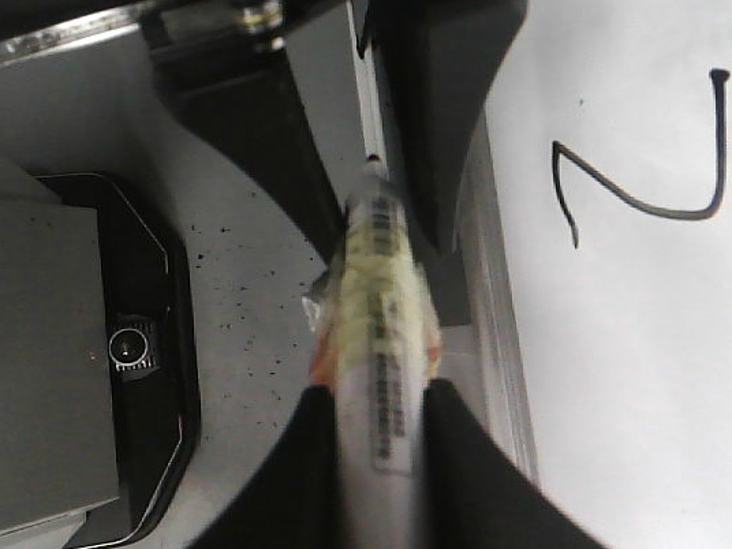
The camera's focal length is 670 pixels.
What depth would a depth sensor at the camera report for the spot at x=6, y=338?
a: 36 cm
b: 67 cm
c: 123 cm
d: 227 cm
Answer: b: 67 cm
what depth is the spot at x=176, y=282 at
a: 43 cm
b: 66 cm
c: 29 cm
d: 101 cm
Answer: d: 101 cm
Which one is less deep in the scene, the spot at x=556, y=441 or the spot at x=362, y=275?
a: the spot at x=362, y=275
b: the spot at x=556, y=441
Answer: a: the spot at x=362, y=275
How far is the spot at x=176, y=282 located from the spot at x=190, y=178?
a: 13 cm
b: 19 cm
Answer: b: 19 cm
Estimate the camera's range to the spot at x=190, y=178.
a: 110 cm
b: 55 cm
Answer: a: 110 cm
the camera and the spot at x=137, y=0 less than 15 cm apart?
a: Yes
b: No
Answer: a: Yes
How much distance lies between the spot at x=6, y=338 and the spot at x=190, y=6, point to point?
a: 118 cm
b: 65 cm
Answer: b: 65 cm
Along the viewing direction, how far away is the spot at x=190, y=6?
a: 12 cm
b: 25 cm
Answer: a: 12 cm
